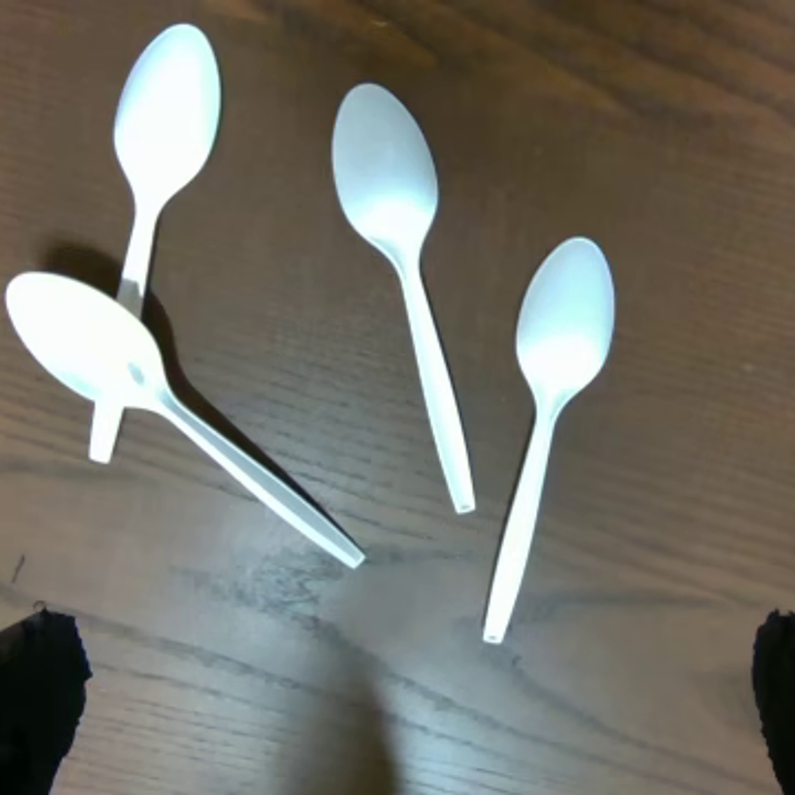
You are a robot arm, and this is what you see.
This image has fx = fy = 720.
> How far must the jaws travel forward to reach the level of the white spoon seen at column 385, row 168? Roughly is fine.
8in forward.
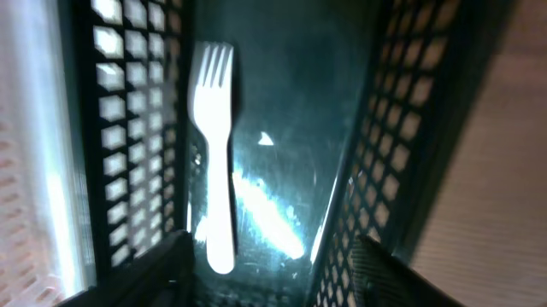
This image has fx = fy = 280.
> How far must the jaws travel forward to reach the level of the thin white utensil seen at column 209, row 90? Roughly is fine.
4in forward.
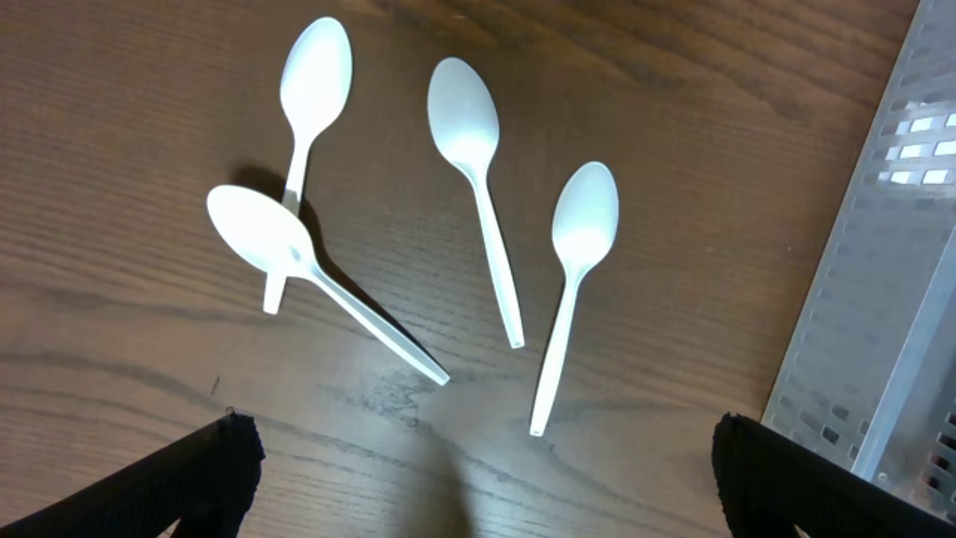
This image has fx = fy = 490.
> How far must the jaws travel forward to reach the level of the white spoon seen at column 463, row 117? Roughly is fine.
8in forward.
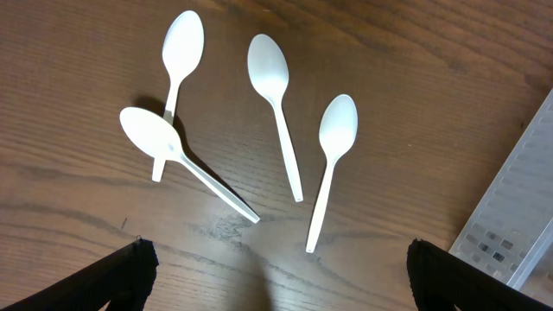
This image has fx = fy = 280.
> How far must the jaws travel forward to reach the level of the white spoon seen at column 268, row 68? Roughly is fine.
8in forward.
